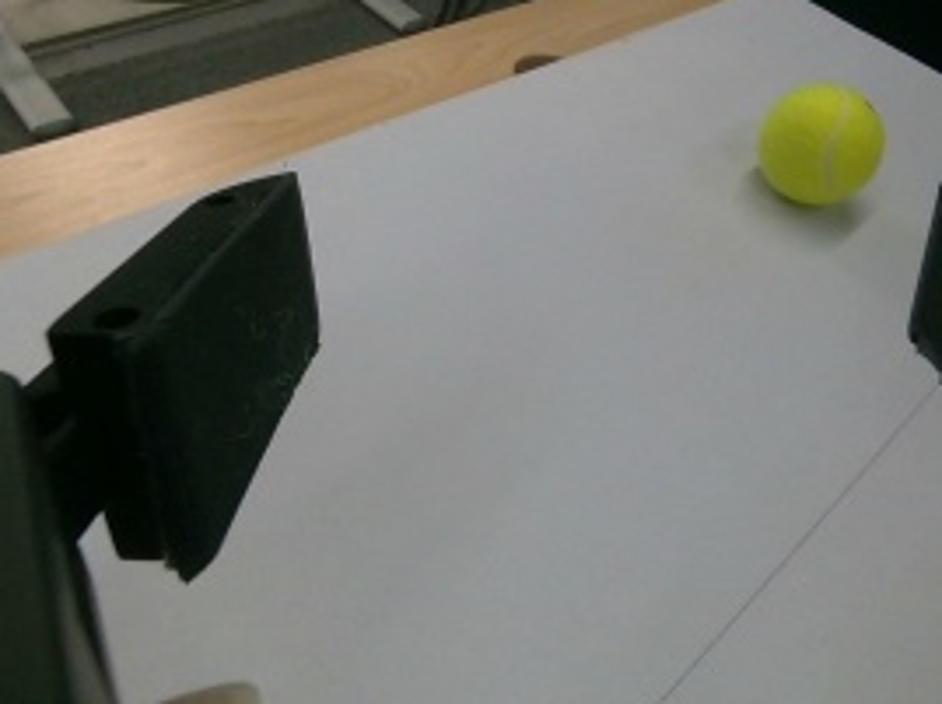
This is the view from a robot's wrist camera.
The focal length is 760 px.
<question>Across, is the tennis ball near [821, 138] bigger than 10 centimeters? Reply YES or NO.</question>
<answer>NO.</answer>
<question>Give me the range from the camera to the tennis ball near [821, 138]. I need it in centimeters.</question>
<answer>Close to 39.3 centimeters.</answer>
